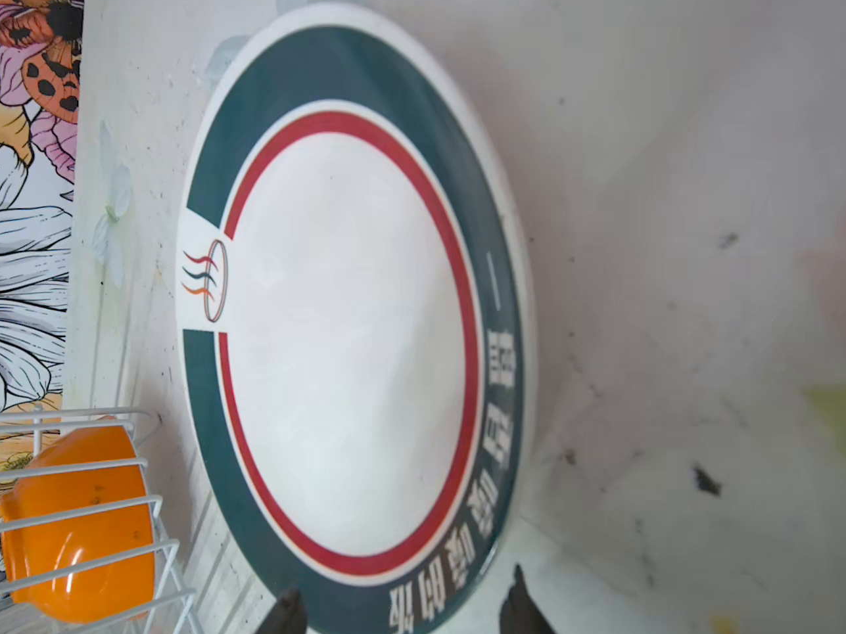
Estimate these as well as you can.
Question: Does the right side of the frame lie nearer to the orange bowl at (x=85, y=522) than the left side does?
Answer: No

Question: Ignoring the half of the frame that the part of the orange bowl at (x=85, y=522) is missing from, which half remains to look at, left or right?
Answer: Left

